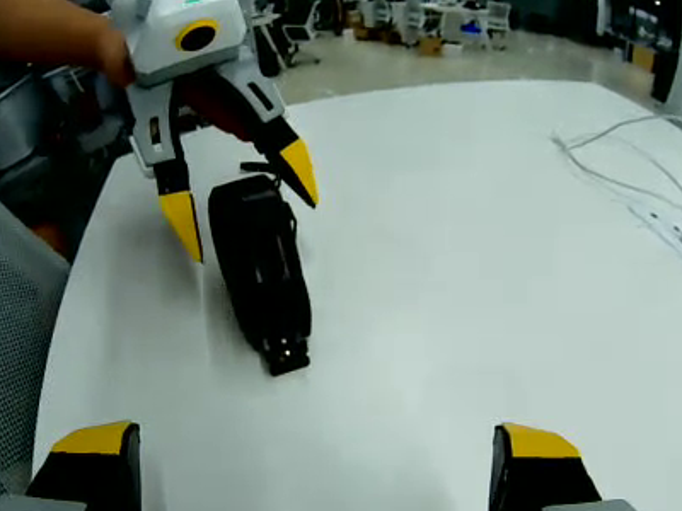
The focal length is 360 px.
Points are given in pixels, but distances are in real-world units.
The point at (583, 278) and the point at (396, 130) sit about 30.0 cm from each other.
The point at (345, 58) sits 330.5 cm from the camera.
From the camera's viewpoint, the farther of the point at (193, 237) and the point at (106, 419) is the point at (193, 237).
The scene depth at the point at (396, 130) is 44.7 cm.
The distance from the camera to the point at (450, 287) is 24.5 cm.
The estimated depth of the point at (583, 278) from the camera is 24.1 cm.
